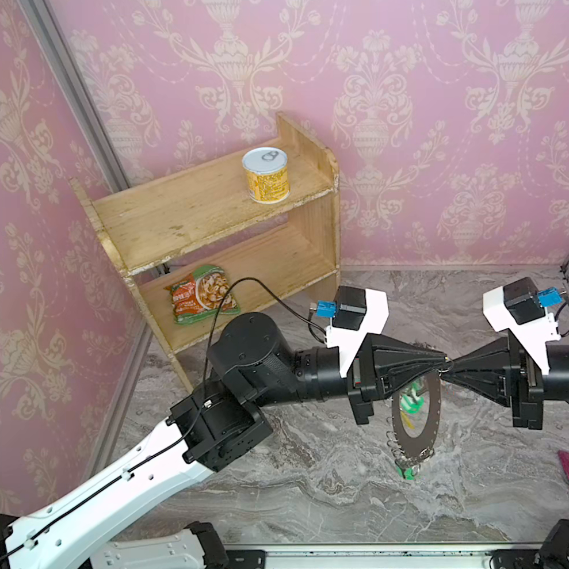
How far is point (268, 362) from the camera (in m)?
0.39
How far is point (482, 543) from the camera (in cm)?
78.0
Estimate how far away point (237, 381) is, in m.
0.40
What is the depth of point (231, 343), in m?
0.39
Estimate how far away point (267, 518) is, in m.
0.81
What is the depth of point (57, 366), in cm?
83.4
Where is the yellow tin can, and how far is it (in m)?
(267, 170), 0.701 m
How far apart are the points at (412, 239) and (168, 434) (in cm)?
91.2
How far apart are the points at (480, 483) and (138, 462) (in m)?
0.67
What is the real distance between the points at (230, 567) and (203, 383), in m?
0.46
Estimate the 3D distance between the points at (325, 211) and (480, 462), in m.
0.60
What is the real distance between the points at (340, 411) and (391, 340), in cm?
54.2
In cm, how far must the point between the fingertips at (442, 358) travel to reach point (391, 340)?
5.8
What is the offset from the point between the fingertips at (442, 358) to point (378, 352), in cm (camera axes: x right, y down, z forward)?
-6.9, -0.8, -2.0
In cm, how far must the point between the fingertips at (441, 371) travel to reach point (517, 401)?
8.3
